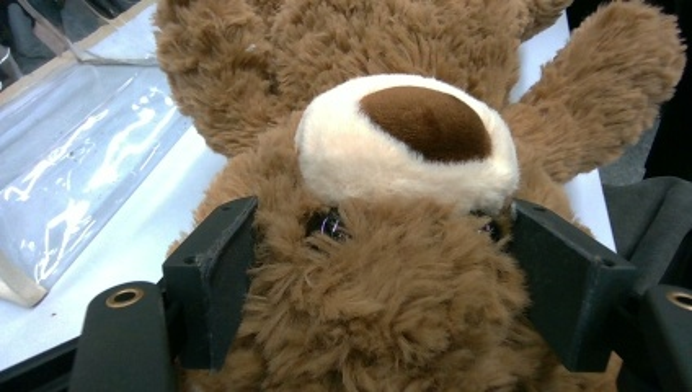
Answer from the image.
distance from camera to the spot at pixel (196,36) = 13.9 cm
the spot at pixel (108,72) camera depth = 36.1 cm
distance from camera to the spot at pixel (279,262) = 8.8 cm
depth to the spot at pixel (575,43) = 16.1 cm
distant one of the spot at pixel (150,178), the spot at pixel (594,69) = the spot at pixel (150,178)
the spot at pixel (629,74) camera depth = 13.9 cm
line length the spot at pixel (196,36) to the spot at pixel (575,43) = 16.5 cm
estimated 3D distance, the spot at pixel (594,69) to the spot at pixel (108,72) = 41.6 cm
